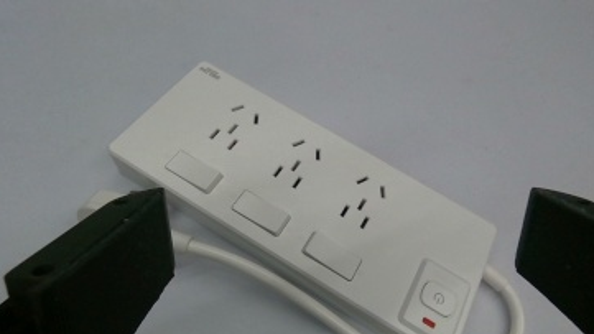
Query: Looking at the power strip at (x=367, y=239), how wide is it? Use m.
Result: Maybe 0.086 m.
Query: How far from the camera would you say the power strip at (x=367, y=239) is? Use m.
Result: The camera is 0.195 m from the power strip at (x=367, y=239).
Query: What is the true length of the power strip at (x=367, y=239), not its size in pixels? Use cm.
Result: 21.2 cm end to end.
